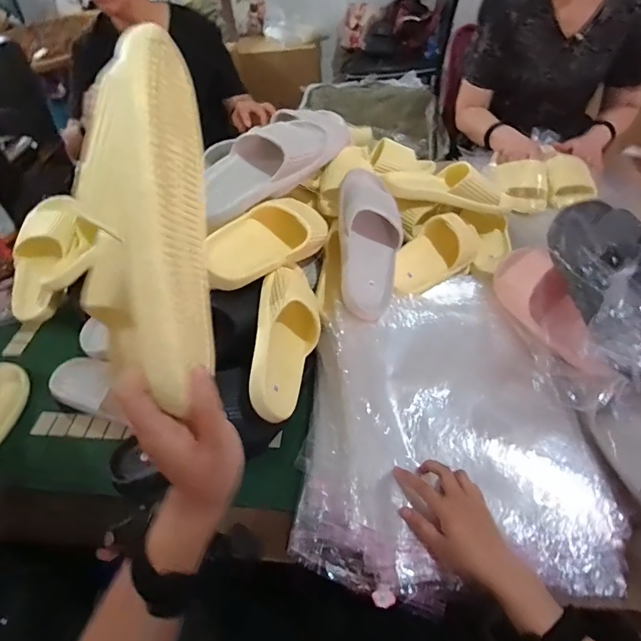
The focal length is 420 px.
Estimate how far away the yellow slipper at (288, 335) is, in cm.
60.2
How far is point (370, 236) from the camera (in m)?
0.642
